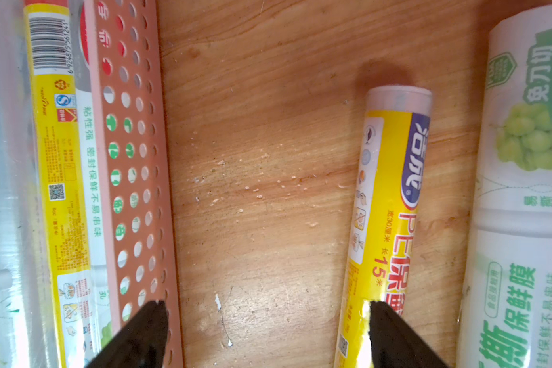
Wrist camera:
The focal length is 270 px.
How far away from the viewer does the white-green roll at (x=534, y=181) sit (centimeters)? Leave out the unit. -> 14.8
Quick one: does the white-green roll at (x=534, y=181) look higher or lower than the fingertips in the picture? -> higher
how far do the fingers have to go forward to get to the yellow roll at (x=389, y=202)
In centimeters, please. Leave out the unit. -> 7.6
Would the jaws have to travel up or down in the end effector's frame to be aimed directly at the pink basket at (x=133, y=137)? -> up
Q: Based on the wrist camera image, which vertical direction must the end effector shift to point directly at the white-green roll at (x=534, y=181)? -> up
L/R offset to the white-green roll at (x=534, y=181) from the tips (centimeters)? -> right by 14.4
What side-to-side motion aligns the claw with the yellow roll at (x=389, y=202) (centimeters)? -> right by 7.1
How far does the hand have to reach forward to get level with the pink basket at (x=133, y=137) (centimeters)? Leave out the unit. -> 9.8
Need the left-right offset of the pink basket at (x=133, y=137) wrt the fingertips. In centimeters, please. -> left by 9.1
